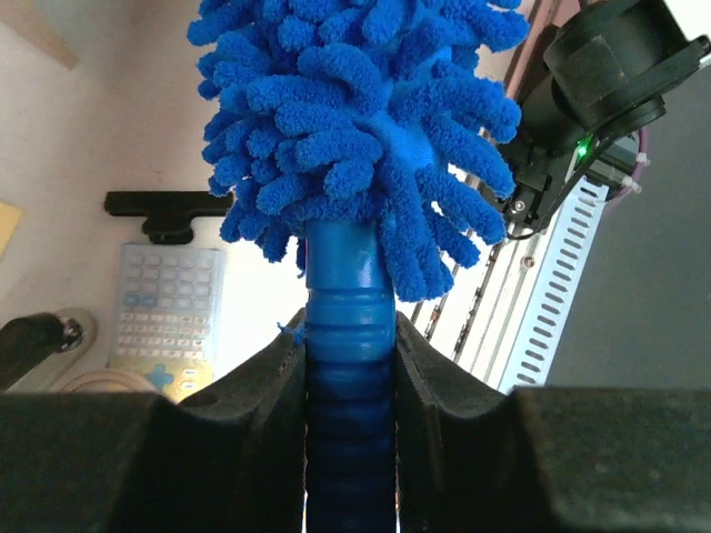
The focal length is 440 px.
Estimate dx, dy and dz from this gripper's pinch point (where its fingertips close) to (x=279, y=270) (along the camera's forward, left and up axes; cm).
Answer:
(21.6, 6.2, 1.4)

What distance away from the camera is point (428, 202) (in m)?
0.11

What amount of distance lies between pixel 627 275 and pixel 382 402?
39.1cm

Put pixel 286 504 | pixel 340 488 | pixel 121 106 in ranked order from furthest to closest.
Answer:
1. pixel 121 106
2. pixel 340 488
3. pixel 286 504

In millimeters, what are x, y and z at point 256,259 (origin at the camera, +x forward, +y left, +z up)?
(364, 83, 6)

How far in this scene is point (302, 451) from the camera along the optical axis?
109mm

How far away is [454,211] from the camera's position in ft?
0.35

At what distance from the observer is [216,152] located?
0.392 ft

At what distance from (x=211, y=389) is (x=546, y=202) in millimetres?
381

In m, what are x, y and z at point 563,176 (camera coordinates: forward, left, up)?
(0.404, -0.194, 0.084)

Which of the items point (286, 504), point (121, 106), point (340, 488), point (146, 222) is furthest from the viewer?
point (121, 106)

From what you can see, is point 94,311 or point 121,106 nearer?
point 94,311

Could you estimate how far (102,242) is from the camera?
1.142 feet

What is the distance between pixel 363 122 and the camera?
102 millimetres

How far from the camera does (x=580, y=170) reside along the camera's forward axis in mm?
362

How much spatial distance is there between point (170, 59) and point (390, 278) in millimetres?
360

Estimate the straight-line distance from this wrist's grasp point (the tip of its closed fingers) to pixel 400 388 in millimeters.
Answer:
49

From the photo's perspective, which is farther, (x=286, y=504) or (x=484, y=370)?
(x=484, y=370)

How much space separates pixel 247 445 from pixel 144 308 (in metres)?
0.31

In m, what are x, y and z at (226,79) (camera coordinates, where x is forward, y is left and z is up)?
(0.108, 0.032, 0.046)

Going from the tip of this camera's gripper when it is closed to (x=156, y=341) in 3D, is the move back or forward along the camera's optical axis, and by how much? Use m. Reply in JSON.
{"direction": "forward", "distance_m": 0.180}

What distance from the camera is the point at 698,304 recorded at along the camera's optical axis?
41.5 cm

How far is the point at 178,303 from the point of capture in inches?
13.18

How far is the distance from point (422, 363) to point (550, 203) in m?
0.35

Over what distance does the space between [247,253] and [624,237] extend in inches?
13.87

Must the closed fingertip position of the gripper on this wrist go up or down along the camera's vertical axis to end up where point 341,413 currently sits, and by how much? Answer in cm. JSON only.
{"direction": "down", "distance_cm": 1.9}

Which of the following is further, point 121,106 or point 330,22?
point 121,106
